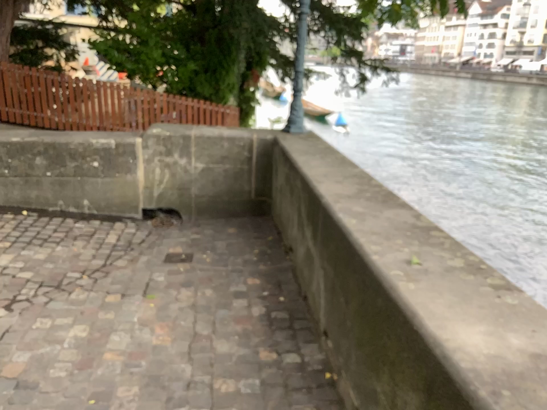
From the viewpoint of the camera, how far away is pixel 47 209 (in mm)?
4148

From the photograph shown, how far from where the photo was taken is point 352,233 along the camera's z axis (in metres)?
1.92

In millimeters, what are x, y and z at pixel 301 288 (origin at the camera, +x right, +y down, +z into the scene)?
(208, 535, 2957)

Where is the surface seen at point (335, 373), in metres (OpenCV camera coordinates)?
(0.31, 0.77, 2.11)

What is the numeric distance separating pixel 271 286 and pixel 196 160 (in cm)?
169

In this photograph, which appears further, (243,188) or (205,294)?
(243,188)

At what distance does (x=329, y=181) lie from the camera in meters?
2.68

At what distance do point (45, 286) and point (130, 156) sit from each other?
158 cm

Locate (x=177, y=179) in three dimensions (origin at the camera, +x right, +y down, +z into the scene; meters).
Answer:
(-0.85, -0.24, 4.25)

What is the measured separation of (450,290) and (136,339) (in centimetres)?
159

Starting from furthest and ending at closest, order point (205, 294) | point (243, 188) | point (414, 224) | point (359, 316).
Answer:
1. point (243, 188)
2. point (205, 294)
3. point (414, 224)
4. point (359, 316)

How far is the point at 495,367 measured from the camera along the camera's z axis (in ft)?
3.58

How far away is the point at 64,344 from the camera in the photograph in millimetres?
2295

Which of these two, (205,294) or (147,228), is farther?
(147,228)

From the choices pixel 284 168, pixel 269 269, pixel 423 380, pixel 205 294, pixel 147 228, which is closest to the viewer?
pixel 423 380

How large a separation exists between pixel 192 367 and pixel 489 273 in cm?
136

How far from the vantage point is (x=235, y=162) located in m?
4.28

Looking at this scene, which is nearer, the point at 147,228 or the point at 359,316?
the point at 359,316

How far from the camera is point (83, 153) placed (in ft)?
13.3

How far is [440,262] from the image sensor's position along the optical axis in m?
1.67

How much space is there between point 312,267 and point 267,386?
0.78m

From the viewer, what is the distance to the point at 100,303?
2707mm

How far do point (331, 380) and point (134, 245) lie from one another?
210 centimetres
